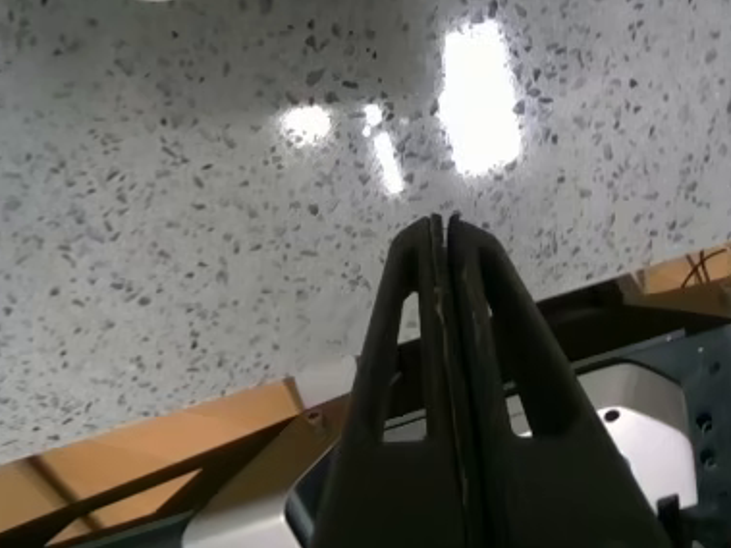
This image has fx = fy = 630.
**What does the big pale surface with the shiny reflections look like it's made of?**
It looks like polished stone or a stone-like composite such as terrazzo.

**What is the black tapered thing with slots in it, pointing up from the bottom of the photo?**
The gripper's fingers

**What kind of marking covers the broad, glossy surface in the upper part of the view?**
It is covered in scattered darker grey specks and chips.

**Assess if the surface at (x=710, y=321) is at a larger distance from the camera than the speckled grey stone-like countertop at (x=76, y=213).**
Yep

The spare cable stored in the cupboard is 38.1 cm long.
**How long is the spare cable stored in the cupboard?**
38.1 cm

**Which one is closer to the lens, the surface at (x=89, y=134) or the surface at (x=650, y=211), in this image? Reply in plain English.**
In this photo, of the surface at (x=89, y=134) and the surface at (x=650, y=211), the one closer to the camera is the surface at (x=89, y=134).

